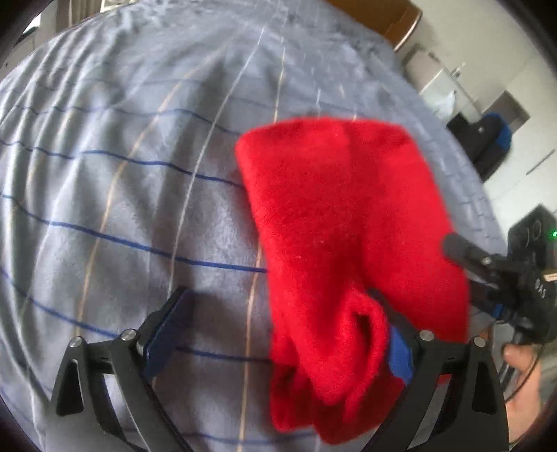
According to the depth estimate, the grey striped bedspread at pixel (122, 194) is 92 mm from the camera.
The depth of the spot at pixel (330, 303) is 89 mm.
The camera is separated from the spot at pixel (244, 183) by 120 mm.
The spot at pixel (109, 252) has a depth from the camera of 80 mm.
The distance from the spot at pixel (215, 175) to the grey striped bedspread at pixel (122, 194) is 55 mm.
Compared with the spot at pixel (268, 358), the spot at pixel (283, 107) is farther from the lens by 85 mm.
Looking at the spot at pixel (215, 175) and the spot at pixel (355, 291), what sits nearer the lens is the spot at pixel (355, 291).
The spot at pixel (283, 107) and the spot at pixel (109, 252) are 176 mm apart.
